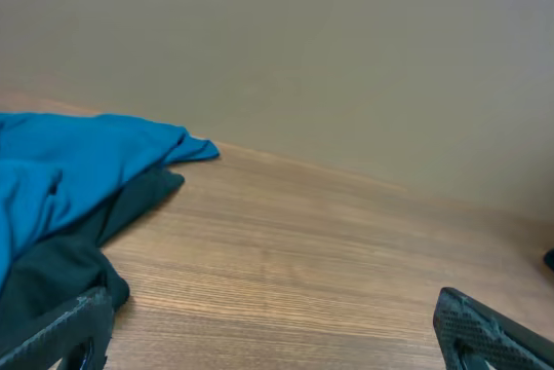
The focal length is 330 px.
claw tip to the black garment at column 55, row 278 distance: 21.4 centimeters
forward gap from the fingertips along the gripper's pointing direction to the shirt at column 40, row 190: 19.9 centimeters
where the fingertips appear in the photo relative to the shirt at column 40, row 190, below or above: Below
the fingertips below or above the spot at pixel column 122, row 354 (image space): Above
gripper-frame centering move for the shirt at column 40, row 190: Left 21.7 centimeters, down 6.5 centimeters
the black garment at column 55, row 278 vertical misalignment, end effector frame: Down 9.1 centimeters
